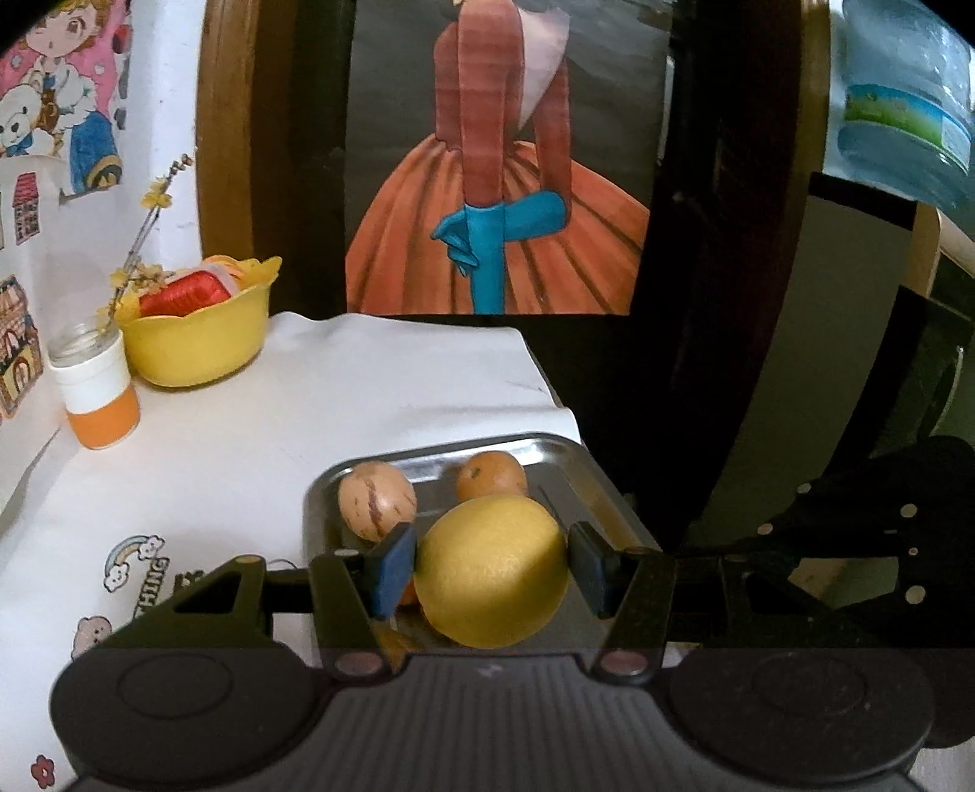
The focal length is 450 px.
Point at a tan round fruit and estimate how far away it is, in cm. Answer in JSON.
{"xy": [492, 471], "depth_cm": 28.0}
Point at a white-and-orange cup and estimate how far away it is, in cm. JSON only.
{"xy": [103, 386], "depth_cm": 28.7}
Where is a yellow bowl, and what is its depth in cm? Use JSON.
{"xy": [201, 348], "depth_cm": 36.7}
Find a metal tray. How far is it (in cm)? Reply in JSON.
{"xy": [567, 479], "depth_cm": 33.4}
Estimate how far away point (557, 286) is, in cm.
88.0
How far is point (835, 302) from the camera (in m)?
0.529
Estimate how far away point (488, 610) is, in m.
0.138
